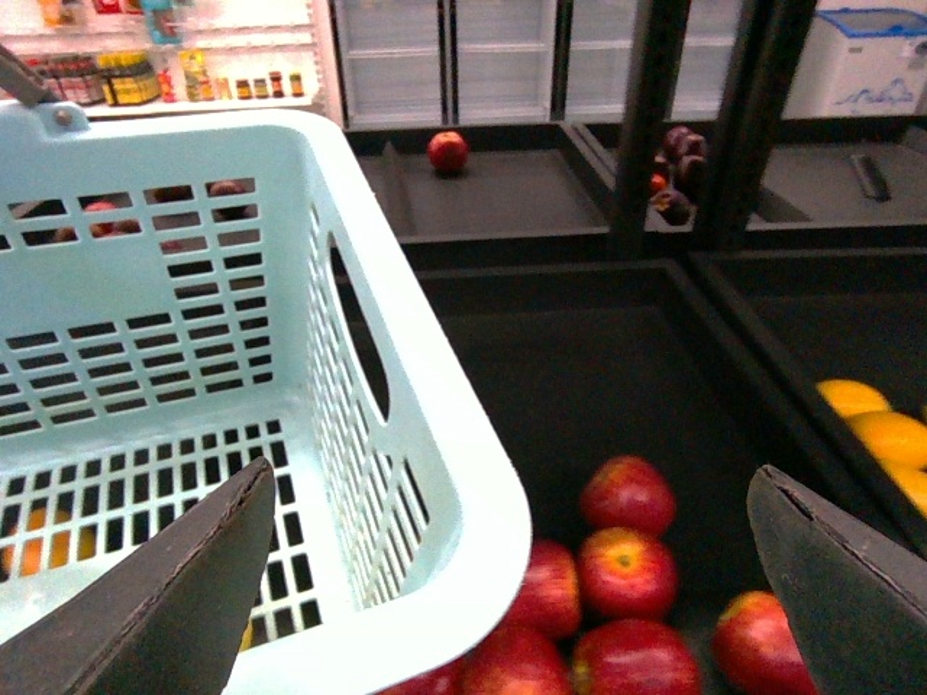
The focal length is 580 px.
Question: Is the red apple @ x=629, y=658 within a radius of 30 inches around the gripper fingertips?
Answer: Yes

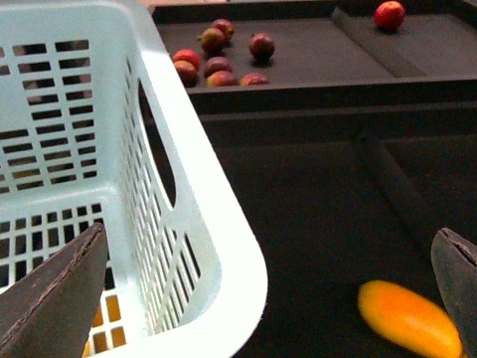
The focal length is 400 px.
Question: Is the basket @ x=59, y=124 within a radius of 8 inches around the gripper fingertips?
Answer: No

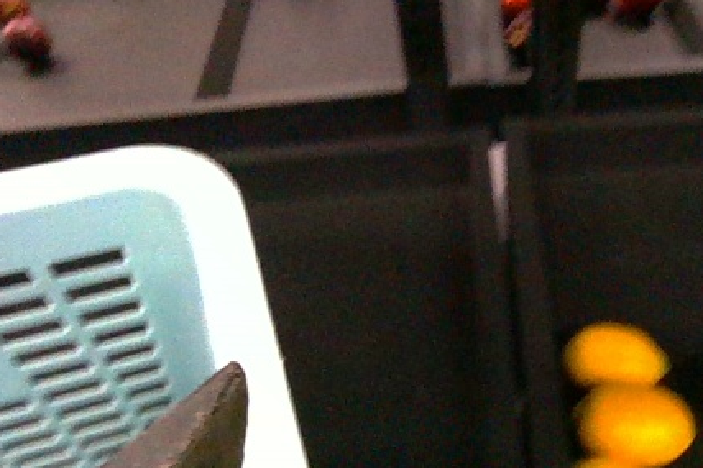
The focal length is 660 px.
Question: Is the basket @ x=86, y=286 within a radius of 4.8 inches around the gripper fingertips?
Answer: No

